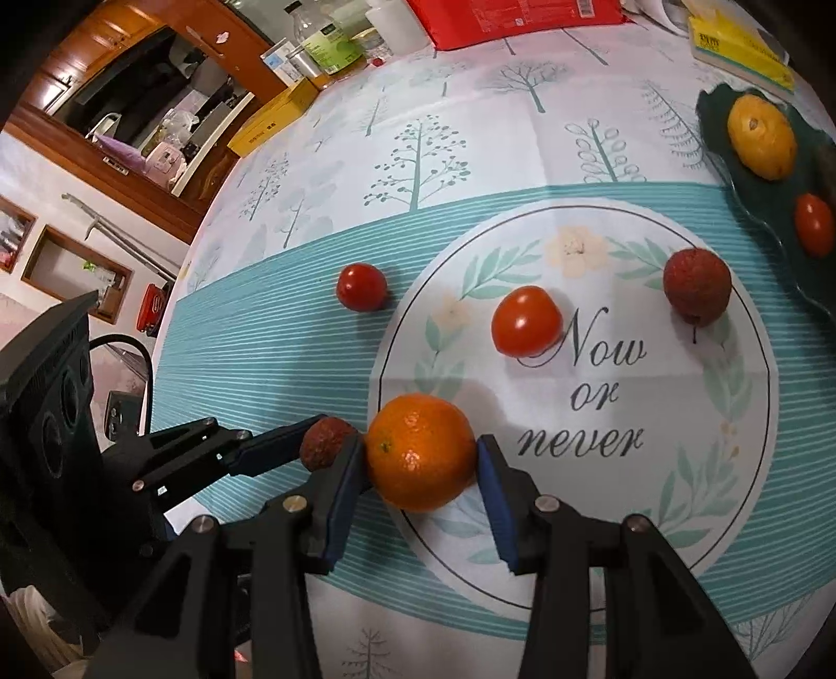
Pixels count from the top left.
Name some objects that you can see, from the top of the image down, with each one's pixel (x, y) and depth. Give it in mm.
- yellow box: [288, 106], 371 mm
- red tomato: [360, 287], 159 mm
- red tomato: [527, 322], 112 mm

